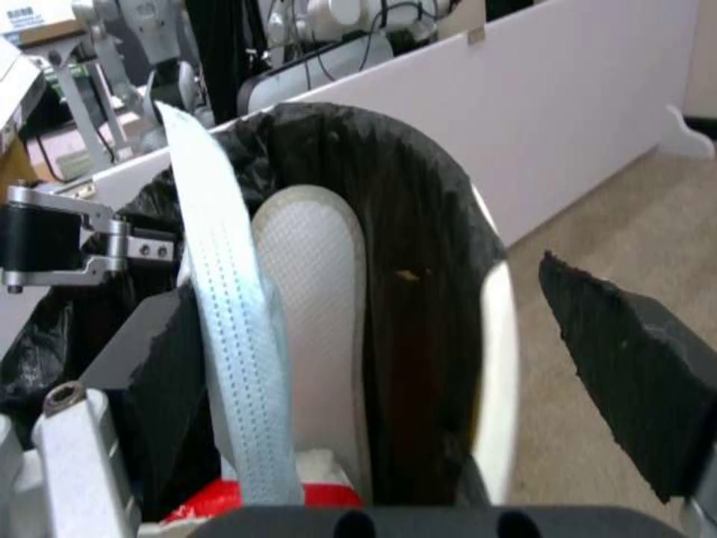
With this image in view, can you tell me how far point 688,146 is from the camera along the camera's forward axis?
107.9 centimetres

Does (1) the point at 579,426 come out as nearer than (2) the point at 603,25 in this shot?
Yes

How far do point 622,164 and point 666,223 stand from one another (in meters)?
0.247

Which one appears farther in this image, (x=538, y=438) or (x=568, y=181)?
(x=568, y=181)

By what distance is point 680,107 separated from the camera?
3.764ft

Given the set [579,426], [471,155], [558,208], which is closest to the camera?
[579,426]

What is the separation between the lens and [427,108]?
70.4cm

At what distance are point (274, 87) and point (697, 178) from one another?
117.1 centimetres

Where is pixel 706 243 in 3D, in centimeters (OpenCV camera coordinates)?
(77.0, -4.4, 79.8)

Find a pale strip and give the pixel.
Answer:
(231, 336)

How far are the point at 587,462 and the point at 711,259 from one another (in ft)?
1.700

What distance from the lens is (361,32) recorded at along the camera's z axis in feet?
3.895

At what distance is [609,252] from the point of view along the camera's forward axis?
33.48 inches

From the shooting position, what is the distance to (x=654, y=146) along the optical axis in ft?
3.708

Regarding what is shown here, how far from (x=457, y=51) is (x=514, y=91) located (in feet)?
0.588

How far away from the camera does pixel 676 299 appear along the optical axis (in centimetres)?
70.6

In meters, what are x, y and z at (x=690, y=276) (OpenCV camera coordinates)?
(0.683, 0.010, 0.742)

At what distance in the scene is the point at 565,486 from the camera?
517 millimetres
